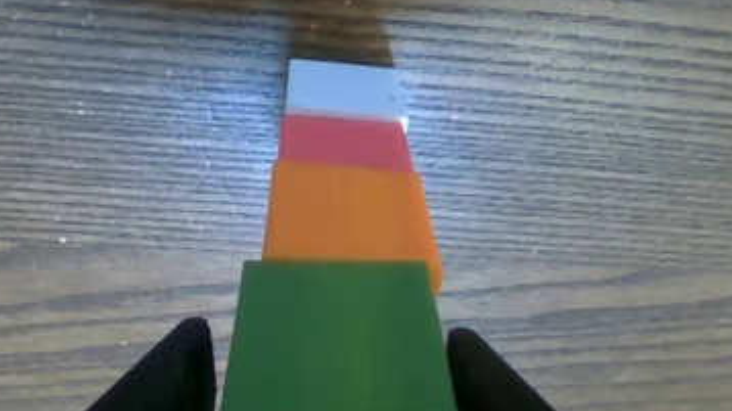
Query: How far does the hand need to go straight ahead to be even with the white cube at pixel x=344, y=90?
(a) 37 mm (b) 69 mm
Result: (b) 69 mm
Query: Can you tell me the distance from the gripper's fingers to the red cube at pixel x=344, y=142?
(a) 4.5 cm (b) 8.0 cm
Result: (a) 4.5 cm
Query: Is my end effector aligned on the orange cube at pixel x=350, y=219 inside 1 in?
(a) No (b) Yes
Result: (b) Yes
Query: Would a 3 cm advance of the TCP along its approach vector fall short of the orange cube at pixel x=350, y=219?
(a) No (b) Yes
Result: (a) No
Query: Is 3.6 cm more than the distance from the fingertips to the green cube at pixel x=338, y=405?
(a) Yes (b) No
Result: (a) Yes
